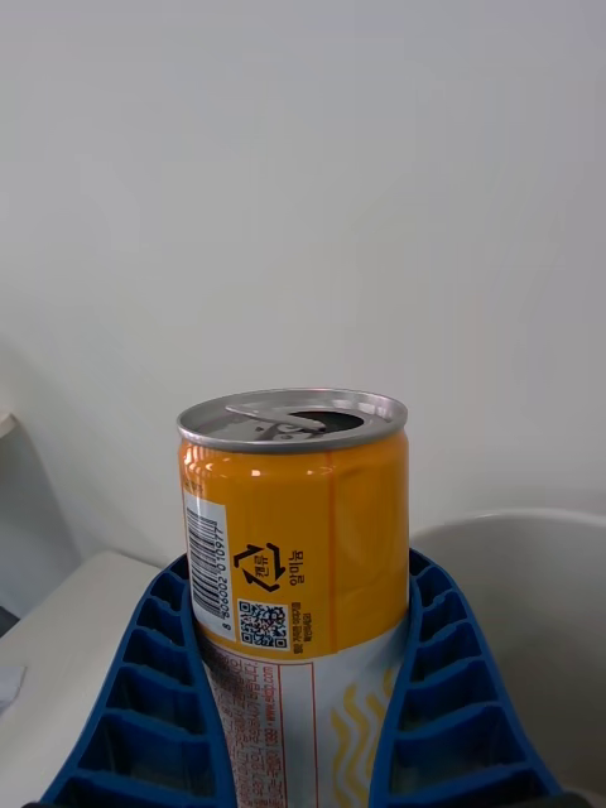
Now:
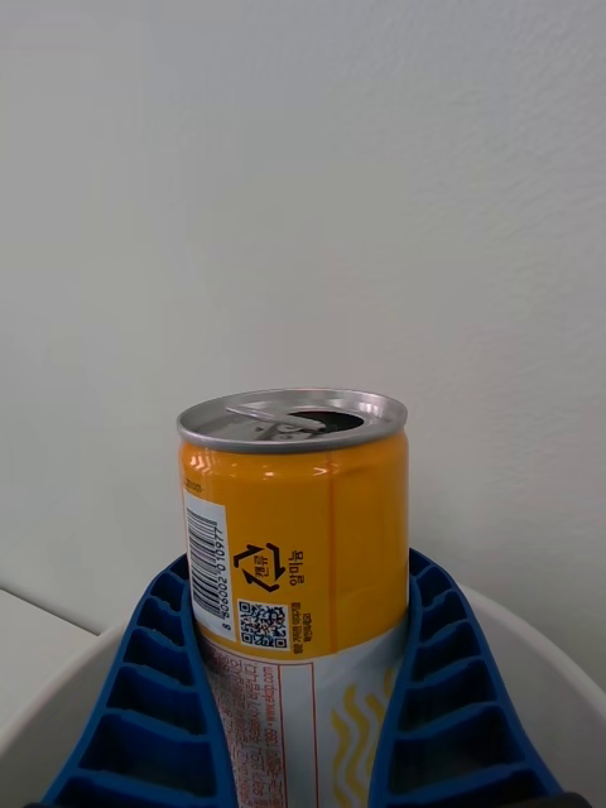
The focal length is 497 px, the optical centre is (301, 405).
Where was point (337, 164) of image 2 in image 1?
[458, 188]
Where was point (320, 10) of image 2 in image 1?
[429, 71]
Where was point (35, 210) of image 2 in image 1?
[198, 265]
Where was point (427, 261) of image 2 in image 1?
[549, 254]
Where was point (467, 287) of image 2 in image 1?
[589, 270]
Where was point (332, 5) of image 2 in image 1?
[439, 65]
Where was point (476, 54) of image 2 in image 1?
[574, 79]
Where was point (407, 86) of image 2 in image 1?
[513, 116]
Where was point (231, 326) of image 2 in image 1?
[377, 333]
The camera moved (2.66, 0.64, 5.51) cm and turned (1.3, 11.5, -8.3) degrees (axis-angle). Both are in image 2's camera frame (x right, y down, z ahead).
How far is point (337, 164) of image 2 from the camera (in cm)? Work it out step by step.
Same point in image 1: (458, 188)
Lens distortion: small
Corrected for the turn = (458, 188) rotated by (-1.3, -11.5, 8.3) degrees = (380, 227)
Disparity in y = 227 - 164 = 63 px
Pixels from centre = 227 - 405 = -178 px
Depth = (focal length * move down - pixels from centre * move ahead) / disparity = (497 * 0.64 - (-178) * 5.51) / 63 = (318.08 - (-980.78)) / 63 = 1298.86 / 63 = 20.6 cm
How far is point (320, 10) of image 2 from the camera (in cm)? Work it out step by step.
Same point in image 1: (429, 71)
Lens distortion: small
Corrected for the turn = (429, 71) rotated by (-1.3, -11.5, 8.3) degrees = (369, 113)
Disparity in y = 113 - 10 = 103 px
Pixels from centre = 113 - 405 = -292 px
Depth = (focal length * move down - pixels from centre * move ahead) / disparity = (497 * 0.64 - (-292) * 5.51) / 103 = (318.08 - (-1608.92)) / 103 = 1927 / 103 = 18.7 cm
